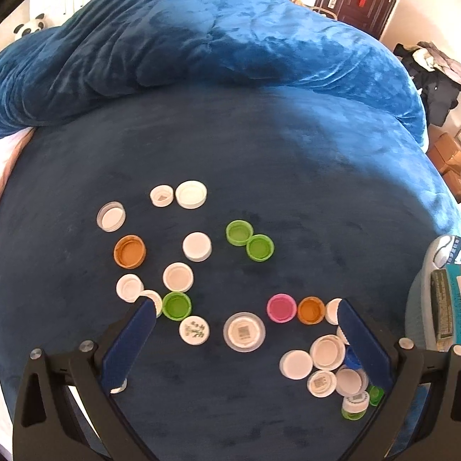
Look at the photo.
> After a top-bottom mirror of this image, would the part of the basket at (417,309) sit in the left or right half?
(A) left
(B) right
(B) right
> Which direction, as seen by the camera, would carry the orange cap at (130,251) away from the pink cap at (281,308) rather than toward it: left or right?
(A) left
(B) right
(A) left
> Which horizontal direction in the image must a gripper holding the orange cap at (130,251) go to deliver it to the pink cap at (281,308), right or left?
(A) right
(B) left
(A) right
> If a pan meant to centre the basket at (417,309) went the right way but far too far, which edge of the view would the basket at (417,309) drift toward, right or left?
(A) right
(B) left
(B) left
